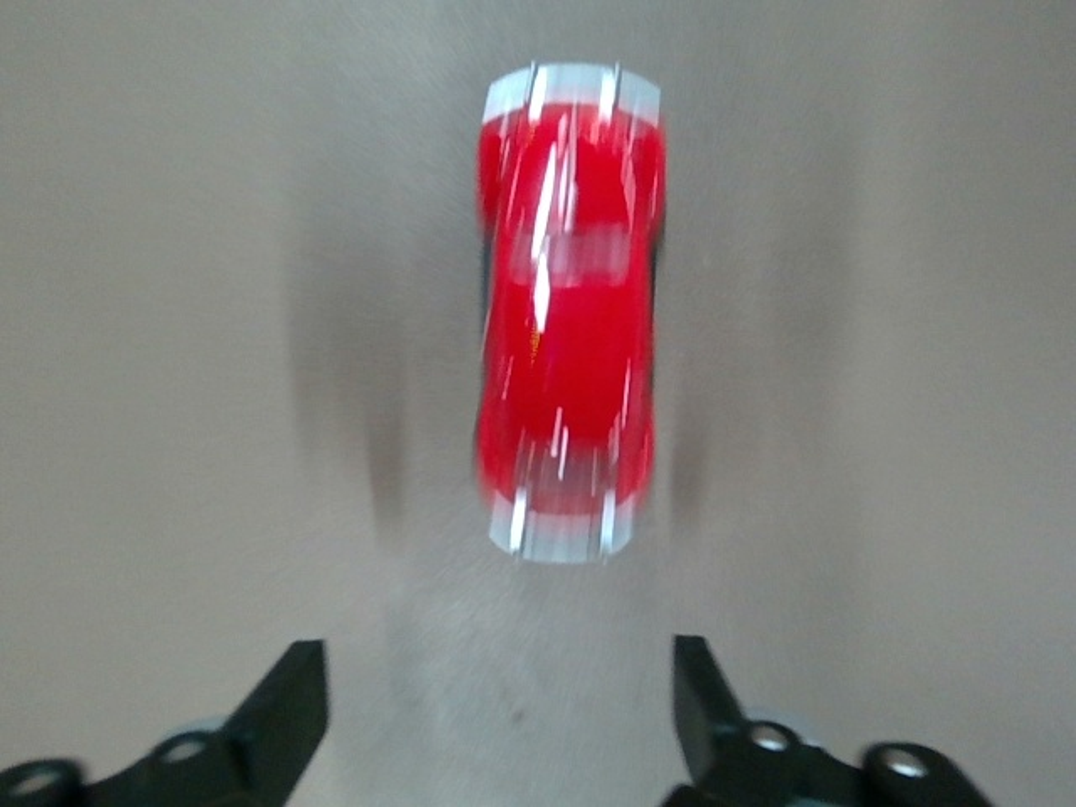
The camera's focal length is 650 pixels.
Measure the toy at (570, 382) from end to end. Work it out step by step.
Actual span ≈ 12.4 cm
Opposite edges: (569, 562), (572, 64)
Apparent span = √((572 − 569)² + (562 − 64)²) = 498 px
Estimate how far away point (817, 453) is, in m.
0.183
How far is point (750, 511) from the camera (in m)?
0.186
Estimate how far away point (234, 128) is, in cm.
16.9
